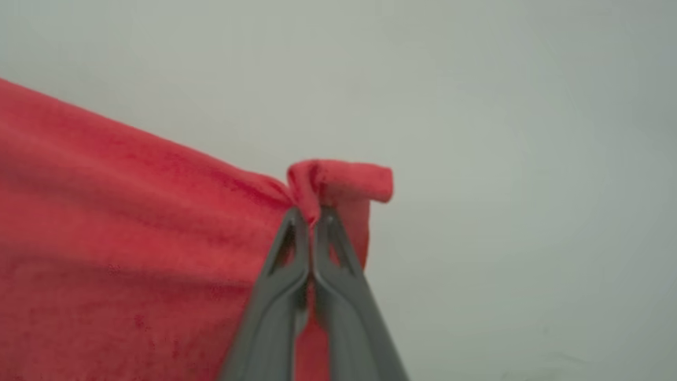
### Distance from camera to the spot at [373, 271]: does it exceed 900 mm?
no

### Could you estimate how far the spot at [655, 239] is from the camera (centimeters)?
41.7 cm

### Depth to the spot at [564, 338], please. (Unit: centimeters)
47.5 cm

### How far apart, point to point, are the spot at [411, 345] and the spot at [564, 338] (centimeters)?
18.1 cm

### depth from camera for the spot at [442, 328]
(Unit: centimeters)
48.7 cm

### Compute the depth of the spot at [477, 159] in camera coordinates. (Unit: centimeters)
40.2 cm

